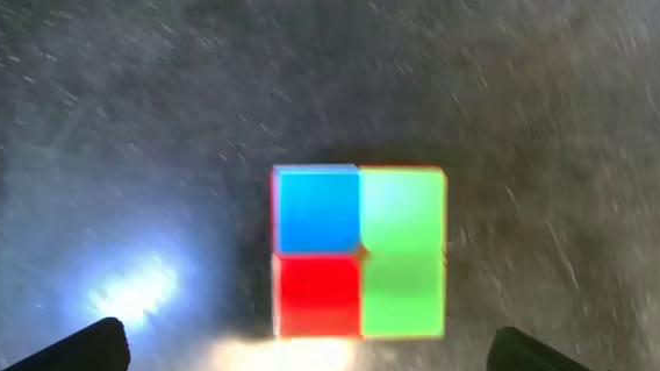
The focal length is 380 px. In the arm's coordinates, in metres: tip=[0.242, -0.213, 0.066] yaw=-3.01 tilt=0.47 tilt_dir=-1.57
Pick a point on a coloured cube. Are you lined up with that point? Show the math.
Coloured cube: at (359, 251)
Spot straight below the gripper: (307, 320)
Offset right in the image ≈ 0.014 m
Offset up in the image ≈ 0.019 m
Image right, in the arm's axes = (cos(yaw), sin(yaw)) = (cos(-3.01), sin(-3.01)) = (-0.991, -0.131)
Image up, in the arm's axes = (-sin(yaw), cos(yaw)) = (0.131, -0.991)
Move = offset right · image right + offset up · image up = 0.014 · (-0.991, -0.131) + 0.019 · (0.131, -0.991) = (-0.011, -0.021) m
Goal = tip + move = (0.242, -0.213) + (-0.011, -0.021) = (0.231, -0.234) m
Distance to move = √((-0.011)² + (-0.021)²) = 0.024 m
Lined up (within 0.02 m)? 0.024 ≥ 0.02, so no
